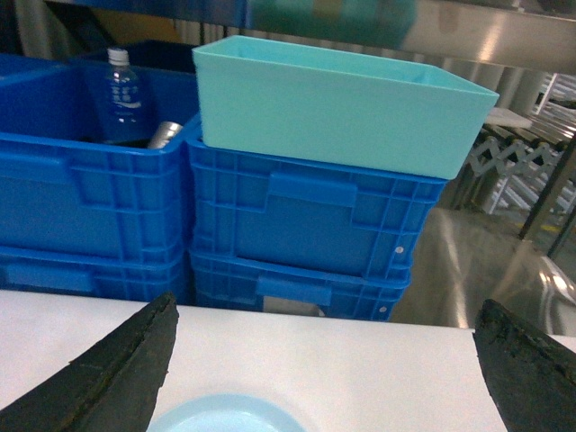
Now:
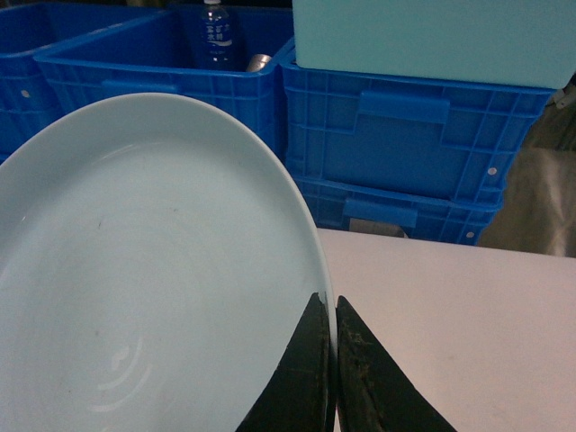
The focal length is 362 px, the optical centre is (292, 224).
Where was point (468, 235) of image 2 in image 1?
[381, 310]
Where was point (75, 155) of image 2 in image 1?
out of view
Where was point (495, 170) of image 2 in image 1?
[402, 249]
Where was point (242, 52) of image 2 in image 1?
[152, 114]
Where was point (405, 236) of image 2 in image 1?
[320, 314]
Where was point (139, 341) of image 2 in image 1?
out of view
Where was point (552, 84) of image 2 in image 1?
[446, 175]
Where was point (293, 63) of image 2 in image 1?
[200, 140]
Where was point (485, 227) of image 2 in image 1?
[396, 302]
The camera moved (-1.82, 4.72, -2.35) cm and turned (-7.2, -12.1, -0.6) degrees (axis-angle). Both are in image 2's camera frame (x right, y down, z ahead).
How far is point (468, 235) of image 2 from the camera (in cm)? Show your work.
Same point in image 1: (381, 310)
Lens distortion: small
Without the rotation = (381, 310) rotated by (7.2, 12.1, 0.6) degrees = (464, 269)
Parallax in y = 269 - 235 = 34 px
Pixels from centre = 269 - 224 = 45 px
Depth = (focal length · move down - pixels from centre · move ahead) / parallax = (362 · 4.72 - 45 · (-2.35)) / 34 = (1708.64 - (-105.75)) / 34 = 1814.39 / 34 = 53.4 cm
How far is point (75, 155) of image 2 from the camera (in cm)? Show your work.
Same point in image 1: out of view, so can't triangulate
Estimated depth ≈ 14.4 cm
